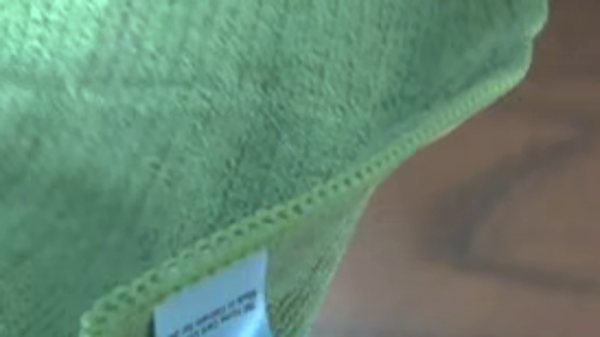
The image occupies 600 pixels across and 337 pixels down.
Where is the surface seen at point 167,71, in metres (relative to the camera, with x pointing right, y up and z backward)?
(-0.044, 0.032, -0.236)

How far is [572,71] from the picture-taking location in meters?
0.238

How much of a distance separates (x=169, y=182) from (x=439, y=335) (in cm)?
10.4

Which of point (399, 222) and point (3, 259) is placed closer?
point (3, 259)

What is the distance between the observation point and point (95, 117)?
9.29 inches

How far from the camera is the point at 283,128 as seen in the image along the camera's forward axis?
0.775 feet

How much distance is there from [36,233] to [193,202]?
54 mm

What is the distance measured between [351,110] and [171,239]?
0.232 feet

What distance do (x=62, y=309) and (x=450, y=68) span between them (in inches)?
5.56

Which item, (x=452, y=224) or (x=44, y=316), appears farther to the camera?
(x=452, y=224)

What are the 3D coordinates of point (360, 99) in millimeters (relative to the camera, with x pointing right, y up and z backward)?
(18, 21, -236)

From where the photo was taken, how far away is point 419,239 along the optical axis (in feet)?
0.798

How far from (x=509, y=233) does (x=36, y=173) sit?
6.17 inches

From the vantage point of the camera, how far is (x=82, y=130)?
9.27 inches

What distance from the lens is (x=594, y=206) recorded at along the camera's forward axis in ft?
0.795

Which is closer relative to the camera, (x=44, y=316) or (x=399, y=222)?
(x=44, y=316)

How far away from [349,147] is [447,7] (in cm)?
5.1

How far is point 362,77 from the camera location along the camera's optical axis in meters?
0.236

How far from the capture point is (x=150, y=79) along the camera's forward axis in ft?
0.776

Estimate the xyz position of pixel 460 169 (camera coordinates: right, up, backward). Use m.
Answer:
(0.050, -0.001, -0.241)

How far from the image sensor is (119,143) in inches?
9.27
